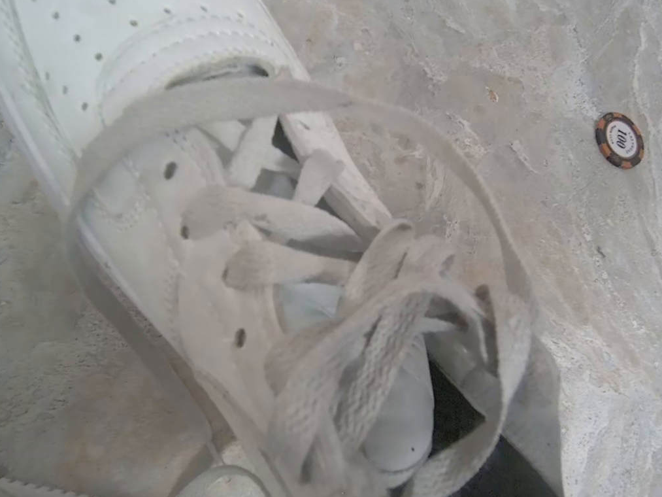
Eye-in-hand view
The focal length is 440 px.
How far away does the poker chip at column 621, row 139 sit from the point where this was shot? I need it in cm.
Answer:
30.3 cm.
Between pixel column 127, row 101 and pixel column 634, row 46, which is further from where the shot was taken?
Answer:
Pixel column 634, row 46.
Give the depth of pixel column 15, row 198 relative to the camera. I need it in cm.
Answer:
19.5 cm.
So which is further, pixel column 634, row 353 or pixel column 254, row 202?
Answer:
Pixel column 634, row 353.
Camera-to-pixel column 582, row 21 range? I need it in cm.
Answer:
32.7 cm.
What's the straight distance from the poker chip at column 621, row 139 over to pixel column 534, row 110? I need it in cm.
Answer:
7.1 cm.
